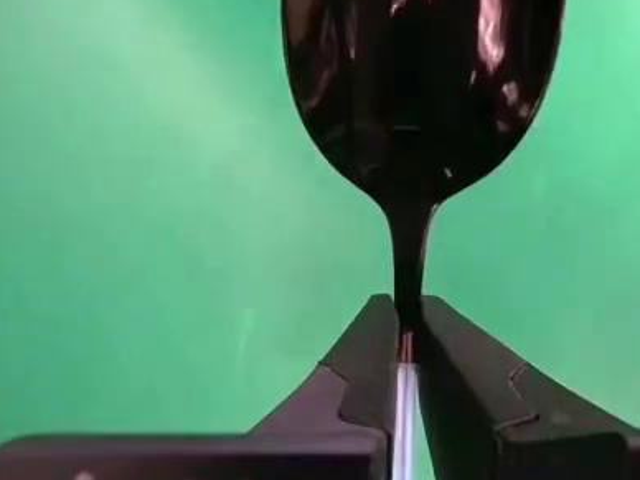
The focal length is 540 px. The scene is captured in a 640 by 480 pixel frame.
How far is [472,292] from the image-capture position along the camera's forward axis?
0.246 m

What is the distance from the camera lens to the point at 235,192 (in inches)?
10.87

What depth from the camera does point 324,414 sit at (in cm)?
6.2

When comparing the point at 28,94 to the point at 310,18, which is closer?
the point at 310,18

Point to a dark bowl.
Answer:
(421, 53)

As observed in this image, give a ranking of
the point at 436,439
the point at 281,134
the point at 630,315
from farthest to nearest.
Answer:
the point at 281,134 > the point at 630,315 > the point at 436,439

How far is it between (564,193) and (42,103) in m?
0.279

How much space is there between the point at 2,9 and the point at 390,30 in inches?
12.34

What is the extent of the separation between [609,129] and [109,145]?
0.253 meters

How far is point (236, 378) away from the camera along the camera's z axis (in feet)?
0.869

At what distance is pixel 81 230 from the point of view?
29.1cm

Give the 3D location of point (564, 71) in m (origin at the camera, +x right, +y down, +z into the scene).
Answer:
(0.118, -0.081, 0.249)

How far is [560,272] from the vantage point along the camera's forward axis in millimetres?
239

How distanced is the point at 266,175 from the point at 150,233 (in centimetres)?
6.7

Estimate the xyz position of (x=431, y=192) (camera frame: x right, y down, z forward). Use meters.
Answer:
(0.021, -0.009, 0.098)

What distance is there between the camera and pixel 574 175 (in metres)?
0.242

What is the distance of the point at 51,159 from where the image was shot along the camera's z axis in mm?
300

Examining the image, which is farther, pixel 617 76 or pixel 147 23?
pixel 147 23
